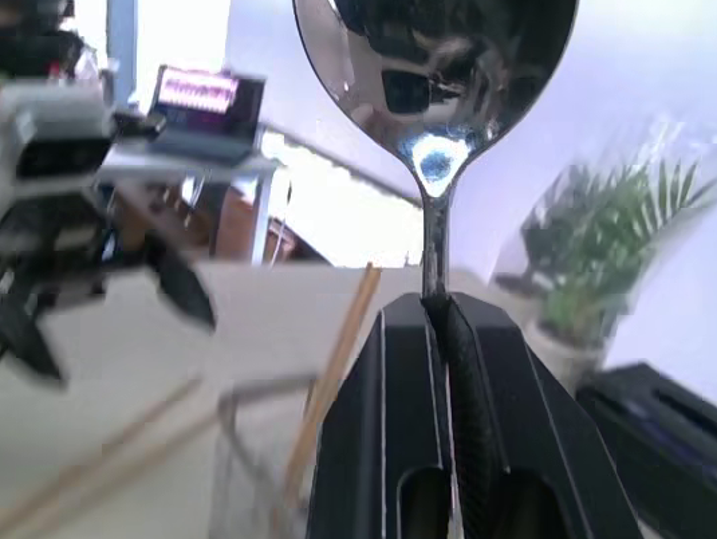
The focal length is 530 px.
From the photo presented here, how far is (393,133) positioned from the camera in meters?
0.112

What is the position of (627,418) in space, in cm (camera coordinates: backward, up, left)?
(-50.1, -14.3, -25.7)

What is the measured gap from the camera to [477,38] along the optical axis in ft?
0.355

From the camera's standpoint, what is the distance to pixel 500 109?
0.110m

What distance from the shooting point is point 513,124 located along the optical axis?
0.363ft

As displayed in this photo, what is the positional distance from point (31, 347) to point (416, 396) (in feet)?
0.843

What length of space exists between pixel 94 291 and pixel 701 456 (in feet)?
1.639

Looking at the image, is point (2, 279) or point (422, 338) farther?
point (2, 279)

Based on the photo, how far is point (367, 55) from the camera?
0.363 feet

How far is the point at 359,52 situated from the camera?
0.363 ft

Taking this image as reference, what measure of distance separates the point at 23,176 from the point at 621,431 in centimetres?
51.5

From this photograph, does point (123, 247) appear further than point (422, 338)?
Yes

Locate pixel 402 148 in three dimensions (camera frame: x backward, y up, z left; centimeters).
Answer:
(-11.2, 2.6, -0.9)

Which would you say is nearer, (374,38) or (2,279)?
(374,38)

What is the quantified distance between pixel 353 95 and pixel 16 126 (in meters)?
0.197

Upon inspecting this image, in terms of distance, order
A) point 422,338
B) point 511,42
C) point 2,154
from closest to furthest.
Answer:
point 422,338 < point 511,42 < point 2,154

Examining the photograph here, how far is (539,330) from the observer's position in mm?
595

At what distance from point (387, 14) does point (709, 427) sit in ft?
1.825

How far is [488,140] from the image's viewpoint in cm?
11.1

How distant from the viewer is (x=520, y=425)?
0.206 ft

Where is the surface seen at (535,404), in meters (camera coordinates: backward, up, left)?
(-0.065, -0.017, -0.022)

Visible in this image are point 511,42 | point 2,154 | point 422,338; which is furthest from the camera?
point 2,154
